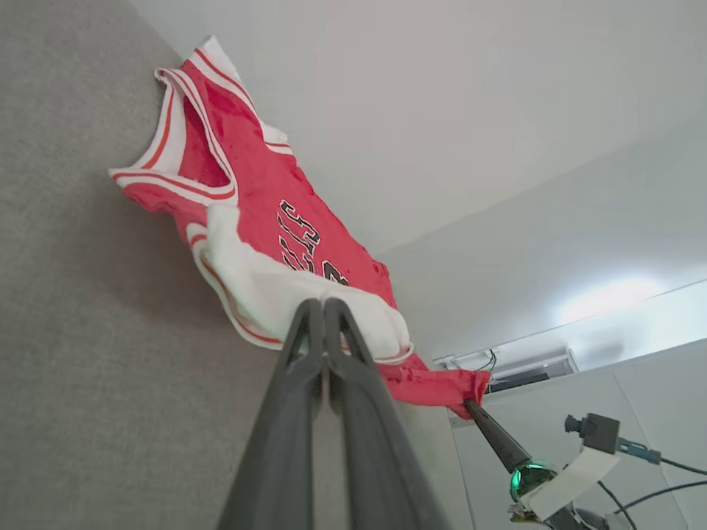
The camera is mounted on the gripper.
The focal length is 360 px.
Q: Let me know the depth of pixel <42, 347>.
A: Around 13.9 centimeters
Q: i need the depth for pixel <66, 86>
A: Around 19.2 centimeters
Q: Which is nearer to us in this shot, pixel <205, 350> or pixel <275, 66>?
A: Pixel <205, 350>
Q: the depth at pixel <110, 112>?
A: Around 21.3 centimeters
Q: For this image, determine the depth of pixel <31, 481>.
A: Around 12.3 centimeters
